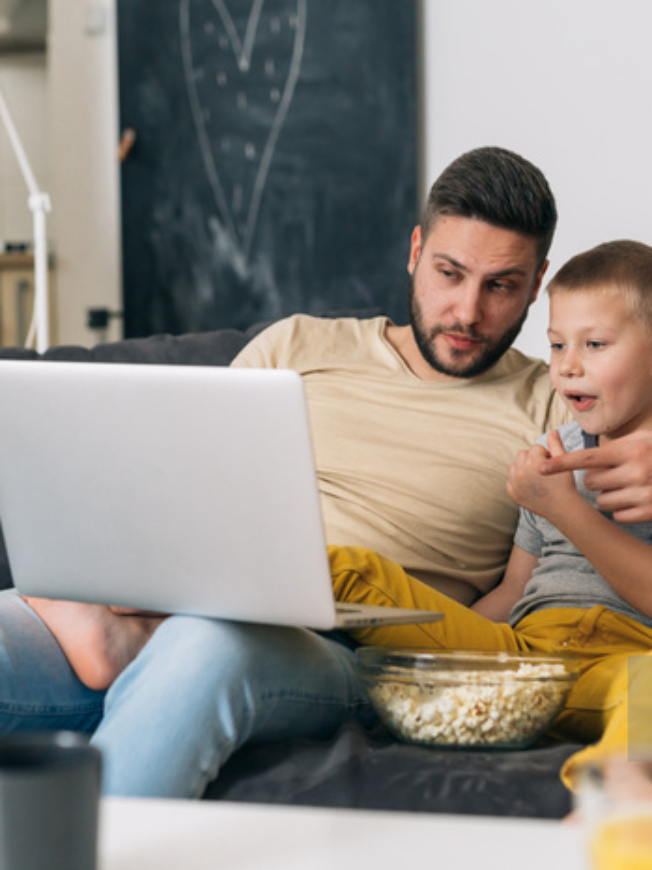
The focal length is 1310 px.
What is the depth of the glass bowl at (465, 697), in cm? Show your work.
Opposite edges: (360, 675), (574, 682)
Actual span ~ 21.3 cm
Span in the image = sqrt((574 - 360)**2 + (682 - 675)**2) = 214 px
Depth = focal length * actual span / span in the image = 1310 * 21.3 / 214 = 130.4 cm
